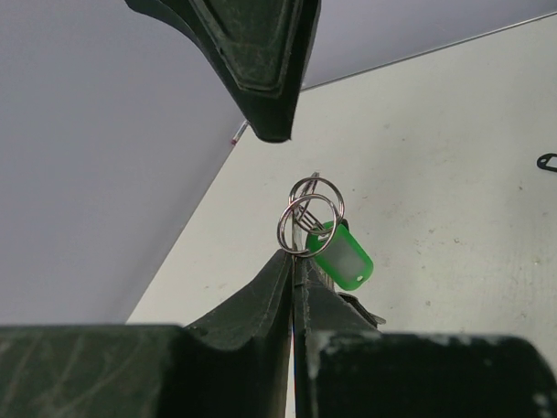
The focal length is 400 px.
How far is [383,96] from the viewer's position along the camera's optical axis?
0.679 m

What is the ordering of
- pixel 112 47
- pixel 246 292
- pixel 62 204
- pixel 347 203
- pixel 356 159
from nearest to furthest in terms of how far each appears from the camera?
pixel 246 292 < pixel 347 203 < pixel 356 159 < pixel 62 204 < pixel 112 47

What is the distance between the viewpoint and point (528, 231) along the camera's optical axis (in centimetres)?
37.1

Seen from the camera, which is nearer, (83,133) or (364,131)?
(364,131)

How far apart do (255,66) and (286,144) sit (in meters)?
0.647

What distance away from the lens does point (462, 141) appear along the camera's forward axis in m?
0.502

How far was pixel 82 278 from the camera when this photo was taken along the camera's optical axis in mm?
687

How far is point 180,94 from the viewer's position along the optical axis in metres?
0.846

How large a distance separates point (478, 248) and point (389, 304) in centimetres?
10.9

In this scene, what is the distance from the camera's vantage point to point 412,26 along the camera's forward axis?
2.392 ft

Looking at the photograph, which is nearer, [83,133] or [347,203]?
[347,203]

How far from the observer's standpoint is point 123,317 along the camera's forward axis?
0.737 metres

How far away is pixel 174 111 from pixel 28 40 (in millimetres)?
267

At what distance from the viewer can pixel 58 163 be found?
0.666 metres

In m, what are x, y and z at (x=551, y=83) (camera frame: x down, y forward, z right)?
(-0.160, 0.478, 0.349)

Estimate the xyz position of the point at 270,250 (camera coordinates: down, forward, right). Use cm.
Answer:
(6.1, 58.8, -1.1)

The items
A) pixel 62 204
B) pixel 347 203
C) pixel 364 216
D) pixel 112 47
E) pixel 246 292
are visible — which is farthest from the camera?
pixel 112 47

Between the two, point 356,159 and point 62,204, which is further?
point 62,204

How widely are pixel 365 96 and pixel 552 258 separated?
458 millimetres

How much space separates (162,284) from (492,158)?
1.807 ft

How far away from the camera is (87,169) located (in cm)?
69.9

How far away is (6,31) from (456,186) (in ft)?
2.228

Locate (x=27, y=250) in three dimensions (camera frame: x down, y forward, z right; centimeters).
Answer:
(6.3, 62.8, -38.0)
